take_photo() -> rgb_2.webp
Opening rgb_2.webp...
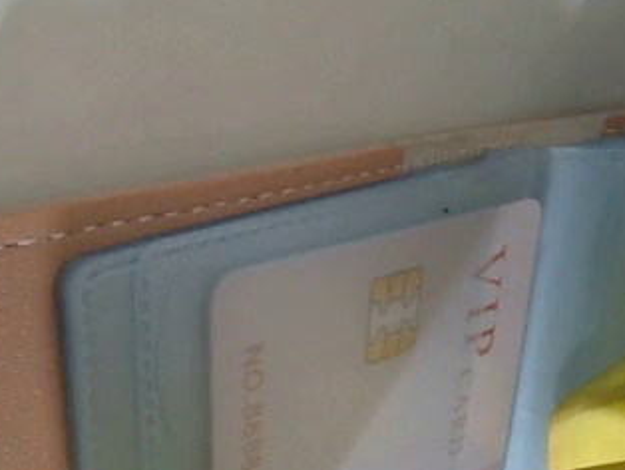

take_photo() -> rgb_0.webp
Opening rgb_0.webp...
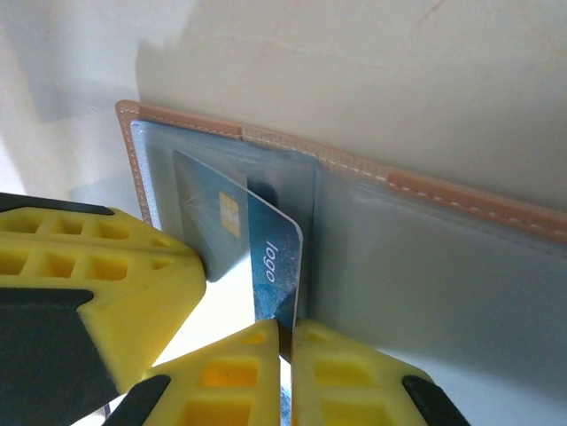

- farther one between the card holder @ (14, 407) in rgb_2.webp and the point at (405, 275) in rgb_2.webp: The point at (405, 275) in rgb_2.webp.
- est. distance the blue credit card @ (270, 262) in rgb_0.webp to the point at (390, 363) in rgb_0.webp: 0.04 m.
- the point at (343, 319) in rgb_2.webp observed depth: 0.09 m.
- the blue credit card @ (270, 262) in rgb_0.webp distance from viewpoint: 0.09 m.
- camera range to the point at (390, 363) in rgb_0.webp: 0.07 m.
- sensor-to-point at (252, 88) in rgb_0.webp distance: 0.09 m.
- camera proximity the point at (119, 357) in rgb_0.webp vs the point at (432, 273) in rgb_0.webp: The point at (432, 273) in rgb_0.webp.
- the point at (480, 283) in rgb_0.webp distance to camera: 0.07 m.
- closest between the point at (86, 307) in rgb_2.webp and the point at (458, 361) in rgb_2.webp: The point at (86, 307) in rgb_2.webp.
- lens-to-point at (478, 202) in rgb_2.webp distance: 0.10 m.
